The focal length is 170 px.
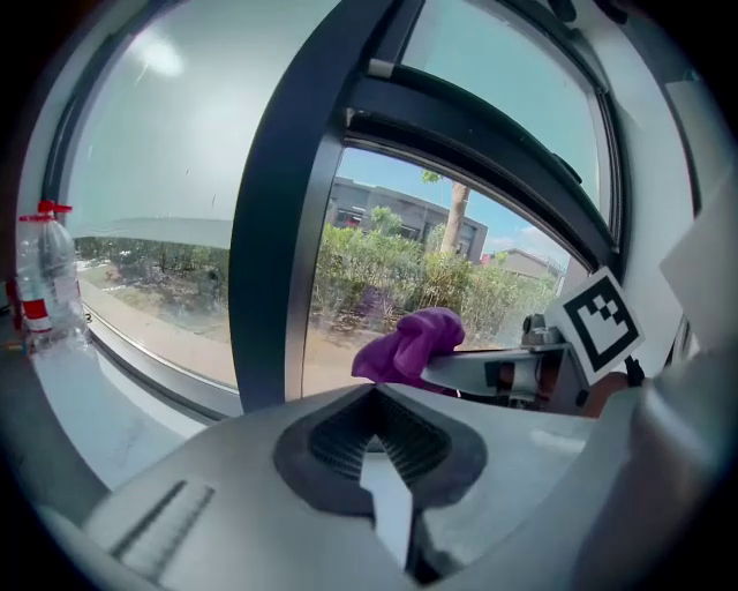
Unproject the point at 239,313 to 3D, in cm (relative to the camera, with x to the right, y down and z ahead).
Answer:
(-14.6, 1.8, 16.4)

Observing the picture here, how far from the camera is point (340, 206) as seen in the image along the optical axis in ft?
0.93

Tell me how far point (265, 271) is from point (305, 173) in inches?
3.93

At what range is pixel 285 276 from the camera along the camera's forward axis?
0.523ft

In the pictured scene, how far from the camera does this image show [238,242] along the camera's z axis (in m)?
0.14

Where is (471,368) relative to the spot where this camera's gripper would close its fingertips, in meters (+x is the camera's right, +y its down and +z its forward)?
(0.070, 0.003, 0.011)

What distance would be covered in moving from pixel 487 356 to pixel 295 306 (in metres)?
0.21

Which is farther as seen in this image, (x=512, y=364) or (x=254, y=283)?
(x=254, y=283)

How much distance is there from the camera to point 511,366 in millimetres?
105

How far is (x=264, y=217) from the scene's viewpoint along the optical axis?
0.455ft

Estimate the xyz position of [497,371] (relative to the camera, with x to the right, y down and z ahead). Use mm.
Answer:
(97, 57, 110)

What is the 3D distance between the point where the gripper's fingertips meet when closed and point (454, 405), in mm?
51

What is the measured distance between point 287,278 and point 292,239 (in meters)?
0.04

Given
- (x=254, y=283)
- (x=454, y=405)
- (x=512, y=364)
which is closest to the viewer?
(x=454, y=405)

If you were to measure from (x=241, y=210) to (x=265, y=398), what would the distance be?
24.7 centimetres

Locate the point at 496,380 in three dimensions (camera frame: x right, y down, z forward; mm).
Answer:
(98, 66, 112)

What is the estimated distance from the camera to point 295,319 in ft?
0.71

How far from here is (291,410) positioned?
0.07 m

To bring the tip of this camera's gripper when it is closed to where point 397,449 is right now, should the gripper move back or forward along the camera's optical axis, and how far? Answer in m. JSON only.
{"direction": "back", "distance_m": 0.027}

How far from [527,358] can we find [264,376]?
11.08 inches

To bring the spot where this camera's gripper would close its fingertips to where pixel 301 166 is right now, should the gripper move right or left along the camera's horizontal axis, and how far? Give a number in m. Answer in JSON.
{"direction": "left", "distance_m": 0.071}

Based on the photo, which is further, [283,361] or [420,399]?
[283,361]

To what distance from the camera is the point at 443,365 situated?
0.14 metres

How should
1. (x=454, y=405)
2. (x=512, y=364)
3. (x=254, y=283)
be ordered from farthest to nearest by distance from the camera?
(x=254, y=283) > (x=512, y=364) > (x=454, y=405)

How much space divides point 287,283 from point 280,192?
0.09 metres

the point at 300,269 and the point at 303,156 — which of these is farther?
the point at 300,269

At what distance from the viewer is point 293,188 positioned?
134 millimetres
